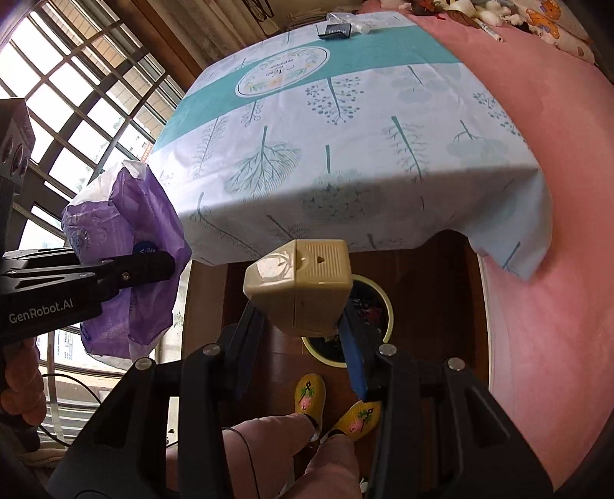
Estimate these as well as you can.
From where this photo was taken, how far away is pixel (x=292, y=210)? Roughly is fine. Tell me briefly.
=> Pixel (x=292, y=210) sits about 25 cm away.
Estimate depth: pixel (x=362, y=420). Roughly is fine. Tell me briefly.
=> 56 cm.
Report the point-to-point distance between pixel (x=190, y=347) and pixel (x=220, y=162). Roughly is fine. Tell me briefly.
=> Roughly 62 cm in a straight line.
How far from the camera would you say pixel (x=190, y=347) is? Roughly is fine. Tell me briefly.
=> Close to 65 cm.
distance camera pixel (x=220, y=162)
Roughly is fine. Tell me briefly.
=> Somewhere near 30 cm.
